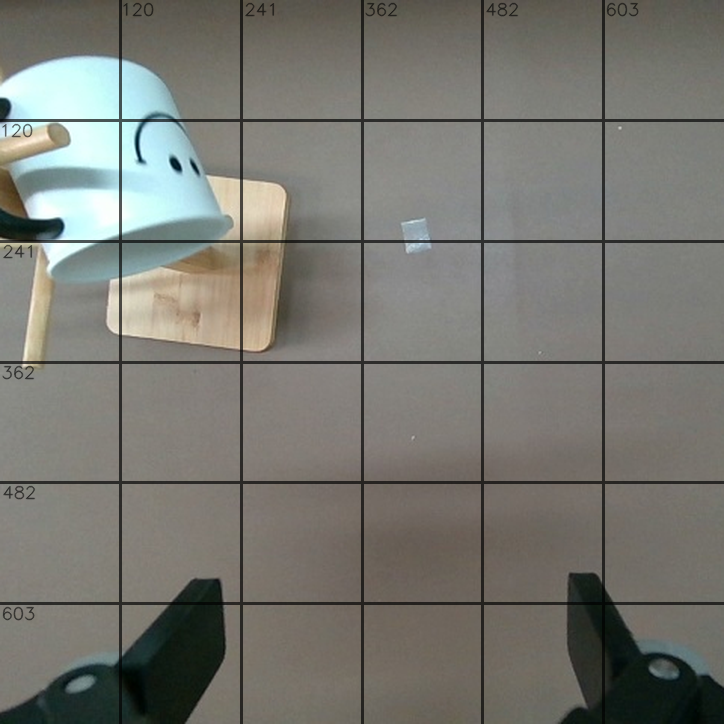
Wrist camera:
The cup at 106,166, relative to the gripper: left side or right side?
Left.

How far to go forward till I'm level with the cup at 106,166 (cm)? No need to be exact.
Around 12 cm.

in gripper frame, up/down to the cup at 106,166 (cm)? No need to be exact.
15 cm up.

